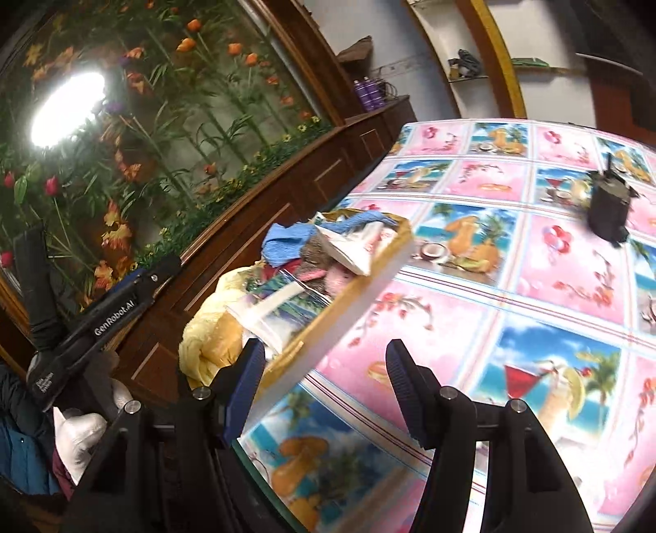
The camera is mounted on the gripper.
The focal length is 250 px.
Q1. Let me know the depth of the fruit-and-flower patterned tablecloth seen at (512, 266). (in m) Digits only.
A1. 0.199

Q2. What's the depth of the spot at pixel (265, 399) in this frame? (in m) Digits only.
A2. 0.209

Q3. What distance separates the gold cardboard box seen at (361, 299) from the camera? (in m) Digits only.
A3. 0.243

Q4. Which is further off, the spot at pixel (130, 248) or the spot at pixel (321, 460)?
A4. spot at pixel (130, 248)

Q5. Give me the range from the camera to the spot at pixel (440, 219). (in m) Digits only.
A5. 0.301

